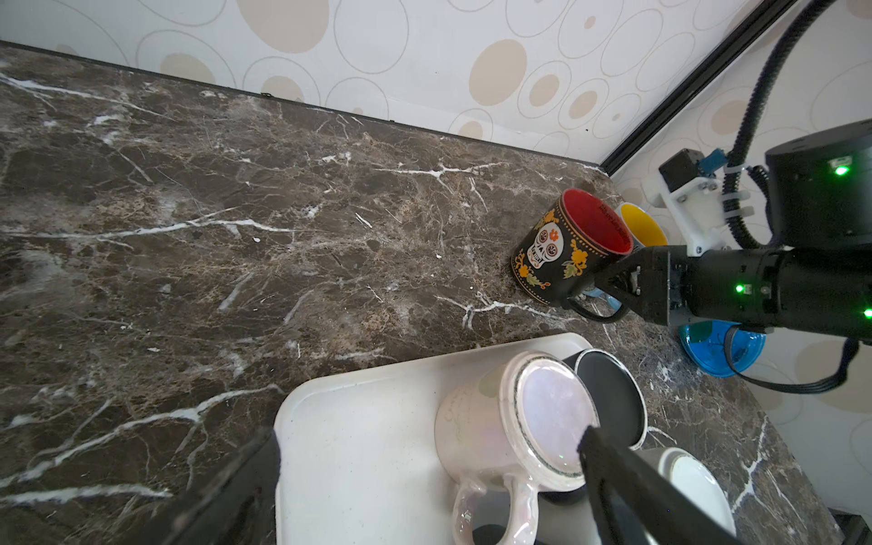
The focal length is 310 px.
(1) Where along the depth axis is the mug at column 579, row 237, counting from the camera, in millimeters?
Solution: roughly 343 millimeters
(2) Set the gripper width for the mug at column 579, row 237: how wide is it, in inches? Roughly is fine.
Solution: roughly 3 inches
